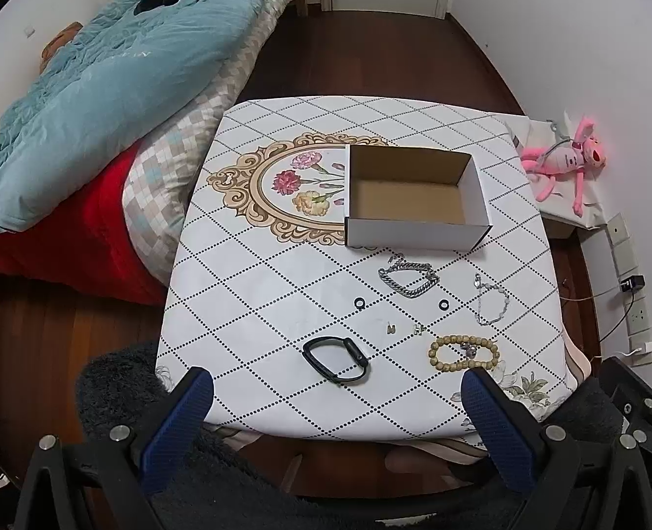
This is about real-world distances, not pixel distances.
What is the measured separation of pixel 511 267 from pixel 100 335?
114.2 cm

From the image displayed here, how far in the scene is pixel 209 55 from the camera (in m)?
0.483

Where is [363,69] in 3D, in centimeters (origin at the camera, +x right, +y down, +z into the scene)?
(17.7, -98.1, 126.6)

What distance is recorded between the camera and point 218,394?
324 mm

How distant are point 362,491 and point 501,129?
2.916ft

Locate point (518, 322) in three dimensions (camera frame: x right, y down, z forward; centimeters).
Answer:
(25.8, 7.5, 33.7)

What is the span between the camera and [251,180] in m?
0.446

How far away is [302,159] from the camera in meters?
0.457

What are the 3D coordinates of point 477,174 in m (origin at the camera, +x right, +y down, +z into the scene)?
(0.198, -0.122, 0.349)

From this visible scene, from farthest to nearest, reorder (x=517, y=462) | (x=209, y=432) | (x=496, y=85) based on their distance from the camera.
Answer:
(x=496, y=85) > (x=209, y=432) > (x=517, y=462)

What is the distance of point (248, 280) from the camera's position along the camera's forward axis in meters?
0.380

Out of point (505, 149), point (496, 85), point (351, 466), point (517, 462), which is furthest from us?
point (496, 85)

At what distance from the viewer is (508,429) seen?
0.067 meters

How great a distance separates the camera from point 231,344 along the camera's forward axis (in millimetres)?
348

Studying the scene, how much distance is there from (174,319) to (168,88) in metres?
0.416

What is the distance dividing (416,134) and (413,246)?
22.6cm

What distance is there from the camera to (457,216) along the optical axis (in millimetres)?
396

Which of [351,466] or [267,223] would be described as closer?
[267,223]

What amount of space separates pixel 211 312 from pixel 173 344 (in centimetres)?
6.9

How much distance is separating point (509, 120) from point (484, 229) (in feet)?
2.609

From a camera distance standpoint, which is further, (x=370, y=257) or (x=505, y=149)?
(x=505, y=149)

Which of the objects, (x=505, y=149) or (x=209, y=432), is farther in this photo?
(x=505, y=149)

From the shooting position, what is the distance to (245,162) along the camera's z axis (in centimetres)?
46.2
